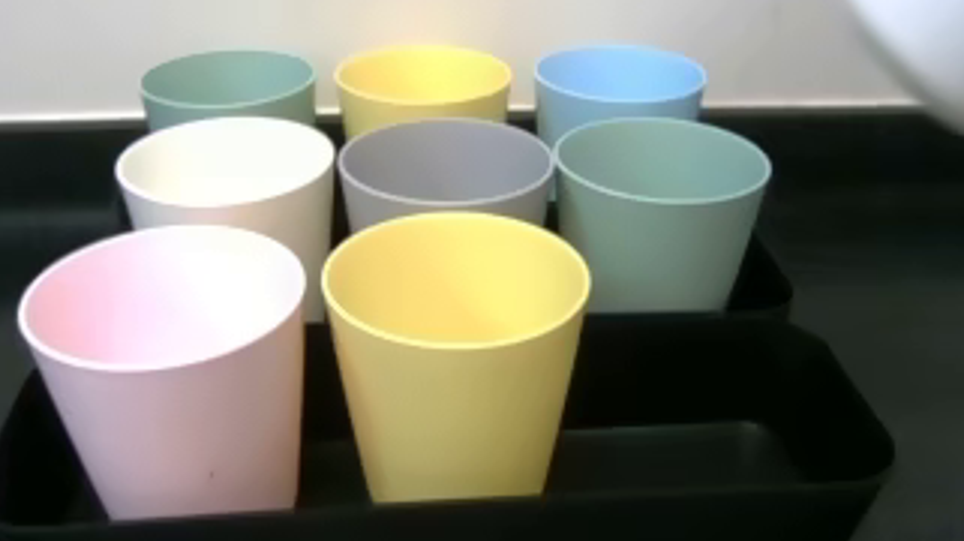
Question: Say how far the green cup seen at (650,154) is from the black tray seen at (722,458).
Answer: 127 millimetres

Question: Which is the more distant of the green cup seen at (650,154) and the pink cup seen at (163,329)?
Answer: the green cup

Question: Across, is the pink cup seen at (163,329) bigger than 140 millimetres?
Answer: nope

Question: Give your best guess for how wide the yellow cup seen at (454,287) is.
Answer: 64 millimetres

